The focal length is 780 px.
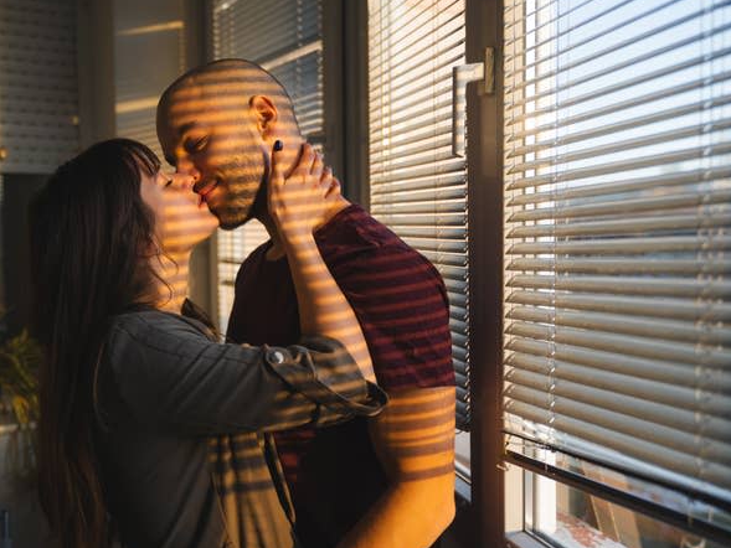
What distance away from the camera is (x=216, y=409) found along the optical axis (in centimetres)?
104

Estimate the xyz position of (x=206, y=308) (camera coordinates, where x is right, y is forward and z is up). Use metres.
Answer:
(-0.67, 3.31, -0.14)

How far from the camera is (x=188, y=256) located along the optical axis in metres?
1.34

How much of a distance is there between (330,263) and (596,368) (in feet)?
1.44

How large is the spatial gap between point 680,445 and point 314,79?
5.43 ft

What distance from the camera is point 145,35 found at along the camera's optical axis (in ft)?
10.5

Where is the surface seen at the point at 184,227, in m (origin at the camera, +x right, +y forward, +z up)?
(-0.30, 1.29, 0.08)

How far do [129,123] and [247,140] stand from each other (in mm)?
2053

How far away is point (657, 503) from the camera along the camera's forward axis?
42.0 inches

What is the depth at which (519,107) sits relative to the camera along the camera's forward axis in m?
1.40

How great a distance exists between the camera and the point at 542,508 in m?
1.50

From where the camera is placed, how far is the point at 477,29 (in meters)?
1.48

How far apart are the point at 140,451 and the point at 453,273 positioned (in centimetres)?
77

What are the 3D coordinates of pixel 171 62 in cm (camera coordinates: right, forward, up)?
(-81, 326, 88)

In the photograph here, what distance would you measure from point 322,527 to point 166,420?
34 cm

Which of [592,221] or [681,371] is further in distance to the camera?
[592,221]

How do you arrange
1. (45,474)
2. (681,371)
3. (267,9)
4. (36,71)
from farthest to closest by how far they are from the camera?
(36,71) → (267,9) → (45,474) → (681,371)

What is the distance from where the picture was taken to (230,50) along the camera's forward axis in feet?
9.64

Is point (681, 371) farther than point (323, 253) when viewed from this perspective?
No

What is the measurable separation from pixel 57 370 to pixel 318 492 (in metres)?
0.44

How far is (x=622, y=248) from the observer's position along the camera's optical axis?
1107mm

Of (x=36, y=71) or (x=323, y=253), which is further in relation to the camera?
(x=36, y=71)

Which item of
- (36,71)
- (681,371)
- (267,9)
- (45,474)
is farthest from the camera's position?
(36,71)
